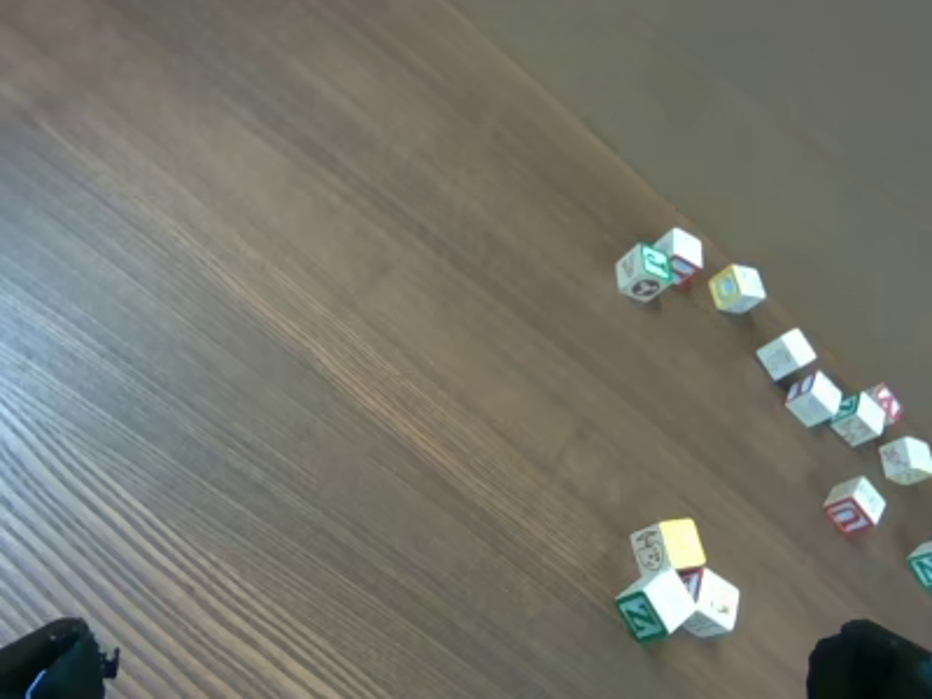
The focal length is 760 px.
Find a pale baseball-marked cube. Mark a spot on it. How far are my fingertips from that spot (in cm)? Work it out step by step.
Where the fingertips would meet: pixel (463, 660), depth ~ 9.5 cm
Pale baseball-marked cube: pixel (653, 604), depth ~ 44.0 cm
Forward = object depth - fingertip depth = 44.0 - 9.5 = 34.5 cm
Right of the fingertips ~ 10.7 cm
Down from the fingertips ~ 8.9 cm
Total distance = sqrt(forward**2 + right**2 + down**2) = sqrt(34.5**2 + 10.7**2 + 8.9**2) = 37.2 cm
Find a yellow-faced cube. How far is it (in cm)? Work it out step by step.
Position in the image: (665, 544)
Opposite edges: (635, 550), (700, 541)
Span in pixels = sqrt((700 - 635)**2 + (550 - 541)**2) = 66 px
Real span ~ 4.0 cm
Distance from the camera = focal length * real span / span in pixels = 760 * 4.0 / 66 = 46.1 cm
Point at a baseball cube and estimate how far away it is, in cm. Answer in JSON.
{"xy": [856, 504], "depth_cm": 58.1}
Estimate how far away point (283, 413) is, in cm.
41.0
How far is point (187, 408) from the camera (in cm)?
38.6
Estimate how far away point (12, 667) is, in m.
0.079
